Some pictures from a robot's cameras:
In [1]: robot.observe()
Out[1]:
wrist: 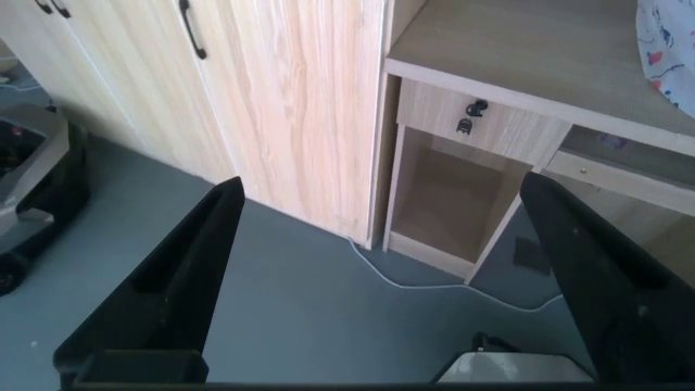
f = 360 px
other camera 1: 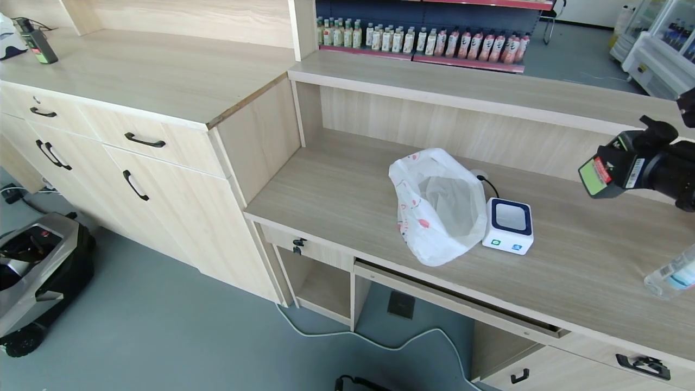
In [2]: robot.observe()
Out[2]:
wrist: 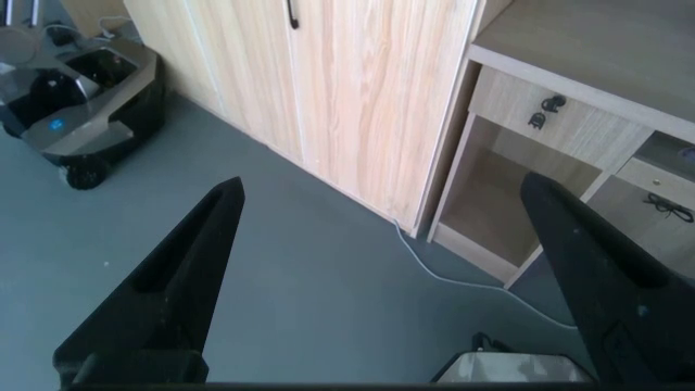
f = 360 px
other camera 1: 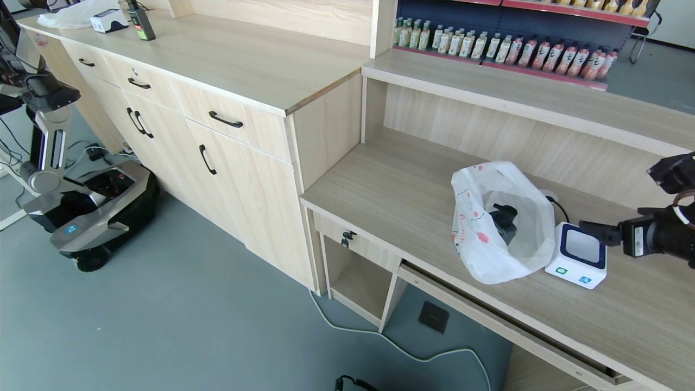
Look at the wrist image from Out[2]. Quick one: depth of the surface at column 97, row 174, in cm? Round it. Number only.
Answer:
126
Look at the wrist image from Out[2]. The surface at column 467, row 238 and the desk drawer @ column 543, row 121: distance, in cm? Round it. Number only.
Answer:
49
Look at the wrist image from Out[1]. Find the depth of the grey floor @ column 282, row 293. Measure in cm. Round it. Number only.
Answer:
110
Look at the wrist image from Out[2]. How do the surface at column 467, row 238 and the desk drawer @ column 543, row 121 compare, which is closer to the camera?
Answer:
desk drawer @ column 543, row 121
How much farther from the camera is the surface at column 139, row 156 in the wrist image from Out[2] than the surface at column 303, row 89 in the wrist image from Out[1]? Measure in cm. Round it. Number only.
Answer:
65
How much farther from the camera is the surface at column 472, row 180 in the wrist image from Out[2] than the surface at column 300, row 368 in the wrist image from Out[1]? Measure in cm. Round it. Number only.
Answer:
25
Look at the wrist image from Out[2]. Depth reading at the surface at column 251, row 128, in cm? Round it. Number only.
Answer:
133
